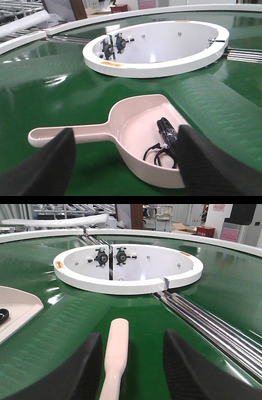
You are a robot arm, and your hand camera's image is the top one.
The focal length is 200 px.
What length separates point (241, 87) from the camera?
524mm

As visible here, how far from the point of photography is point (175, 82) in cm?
58.5

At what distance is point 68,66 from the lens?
80.2cm

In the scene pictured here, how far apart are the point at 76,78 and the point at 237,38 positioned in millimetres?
688

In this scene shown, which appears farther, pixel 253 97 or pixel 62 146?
pixel 253 97

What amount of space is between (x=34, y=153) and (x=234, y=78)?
1.952 ft

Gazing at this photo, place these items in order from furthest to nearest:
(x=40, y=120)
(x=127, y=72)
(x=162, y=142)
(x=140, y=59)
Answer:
(x=140, y=59)
(x=127, y=72)
(x=40, y=120)
(x=162, y=142)

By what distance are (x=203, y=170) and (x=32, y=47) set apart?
3.954 ft

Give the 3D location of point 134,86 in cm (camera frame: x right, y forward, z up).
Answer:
(2.4, 59.6, 1.0)

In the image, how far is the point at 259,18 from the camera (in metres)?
1.11

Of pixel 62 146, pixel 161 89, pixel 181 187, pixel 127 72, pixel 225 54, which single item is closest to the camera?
pixel 62 146

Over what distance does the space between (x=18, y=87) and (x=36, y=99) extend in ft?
0.45

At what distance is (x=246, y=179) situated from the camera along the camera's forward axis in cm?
6.9

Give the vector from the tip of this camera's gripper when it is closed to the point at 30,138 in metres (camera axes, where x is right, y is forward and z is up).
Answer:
(-0.140, 0.177, -0.042)

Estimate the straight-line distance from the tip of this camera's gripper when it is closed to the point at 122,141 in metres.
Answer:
0.28

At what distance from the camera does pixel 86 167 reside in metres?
0.36

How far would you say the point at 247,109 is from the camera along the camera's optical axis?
17.44 inches

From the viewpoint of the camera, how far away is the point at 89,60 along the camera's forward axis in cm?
71.8

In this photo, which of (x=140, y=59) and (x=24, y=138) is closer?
(x=24, y=138)

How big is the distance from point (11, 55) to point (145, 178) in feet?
3.27

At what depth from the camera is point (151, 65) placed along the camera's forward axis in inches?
24.31

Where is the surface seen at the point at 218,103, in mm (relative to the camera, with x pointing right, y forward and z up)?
(216, 475, -33)

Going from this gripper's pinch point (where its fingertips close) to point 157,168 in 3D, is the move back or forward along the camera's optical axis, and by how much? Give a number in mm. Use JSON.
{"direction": "forward", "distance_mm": 158}

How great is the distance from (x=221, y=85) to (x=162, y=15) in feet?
3.60

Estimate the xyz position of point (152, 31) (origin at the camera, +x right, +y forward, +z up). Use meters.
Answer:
(0.151, 1.133, 0.326)

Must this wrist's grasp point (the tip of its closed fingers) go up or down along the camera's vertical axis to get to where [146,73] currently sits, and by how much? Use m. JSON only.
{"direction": "up", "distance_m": 0.079}

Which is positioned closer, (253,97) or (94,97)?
(253,97)
